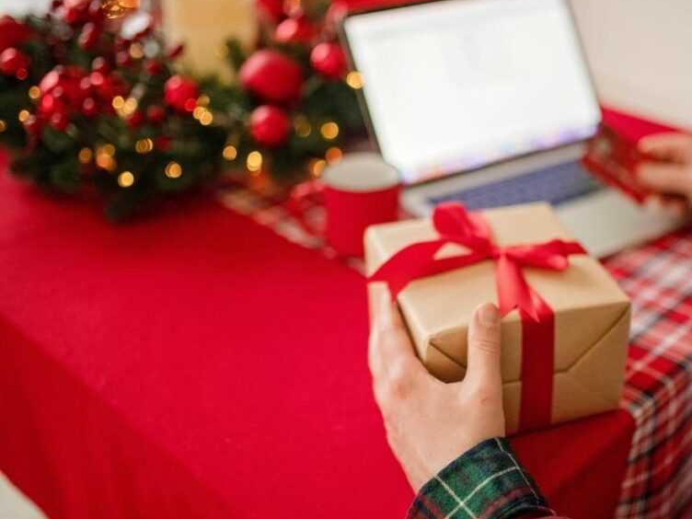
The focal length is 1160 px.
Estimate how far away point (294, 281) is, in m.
1.015
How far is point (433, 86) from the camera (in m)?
1.158
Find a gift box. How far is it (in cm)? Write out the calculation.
Location: (525, 295)
Endpoints: (374, 225), (622, 378)
Size in the image = sqrt((622 - 374)**2 + (378 - 225)**2) = 291 px
Physical size ~ 21.3 cm
Depth = focal length * physical size / size in the image = 1160 * 21.3 / 291 = 84.9 cm
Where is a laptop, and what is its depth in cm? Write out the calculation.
Location: (490, 109)
Endpoints: (365, 10), (654, 236)
Size in the image = sqrt((654 - 365)**2 + (236 - 10)**2) = 367 px
Physical size ~ 37.4 cm
Depth = focal length * physical size / size in the image = 1160 * 37.4 / 367 = 118.2 cm
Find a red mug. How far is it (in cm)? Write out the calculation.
Location: (350, 200)
Endpoints: (305, 228), (396, 170)
Size in the image = sqrt((396 - 305)**2 + (228 - 170)**2) = 108 px
Physical size ~ 9.7 cm
Depth = focal length * physical size / size in the image = 1160 * 9.7 / 108 = 104.2 cm
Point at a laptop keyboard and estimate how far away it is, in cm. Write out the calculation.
Location: (528, 188)
Endpoints: (431, 201), (598, 182)
Size in the image = sqrt((598 - 431)**2 + (201 - 182)**2) = 168 px
Physical size ~ 17.3 cm
Depth = focal length * physical size / size in the image = 1160 * 17.3 / 168 = 119.5 cm
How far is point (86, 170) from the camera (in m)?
1.068
